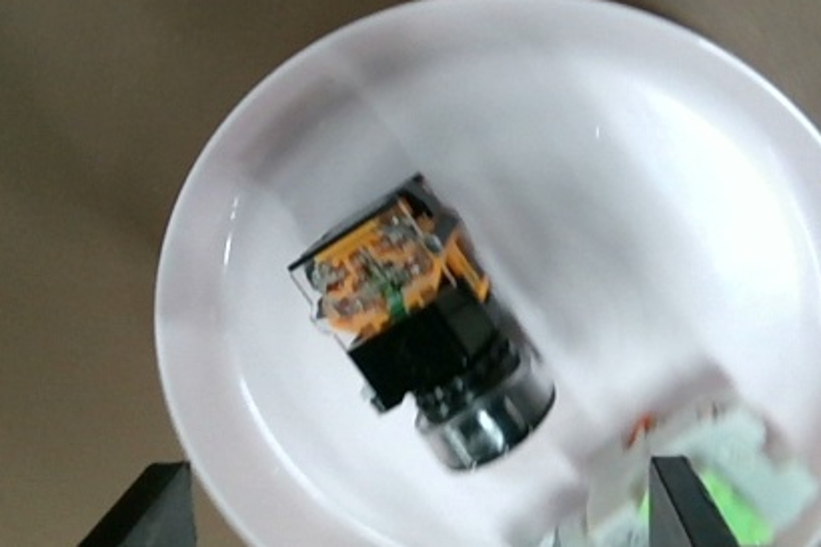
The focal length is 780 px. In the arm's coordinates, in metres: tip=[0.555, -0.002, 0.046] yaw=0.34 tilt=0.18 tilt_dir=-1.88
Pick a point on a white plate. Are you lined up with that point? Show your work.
White plate: at (673, 231)
Spot straight below the gripper: (434, 418)
Error right in the image ~ 0.057 m
Error up in the image ~ 0.039 m
Image right, in the arm's axes = (cos(yaw), sin(yaw)) = (cos(0.34), sin(0.34)) = (0.943, 0.333)
Image up, in the arm's axes = (-sin(yaw), cos(yaw)) = (-0.333, 0.943)
Move = error right * image right + error up * image up = 0.057 * (0.943, 0.333) + 0.039 * (-0.333, 0.943) = (0.041, 0.056) m
New position = tip + move = (0.555, -0.002) + (0.041, 0.056) = (0.596, 0.054) m
Length of the move = sqrt(0.041**2 + 0.056**2) = 0.069 m
Lined up (within 0.02 m)? 0.069 >= 0.02, so no
